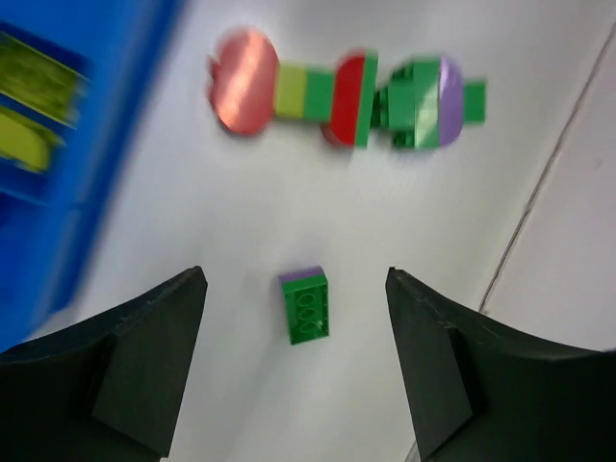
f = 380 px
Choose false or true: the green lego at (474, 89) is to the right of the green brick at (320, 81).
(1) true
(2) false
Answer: (1)
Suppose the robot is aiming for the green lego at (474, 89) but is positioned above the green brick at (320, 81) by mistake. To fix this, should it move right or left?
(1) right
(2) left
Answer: (1)
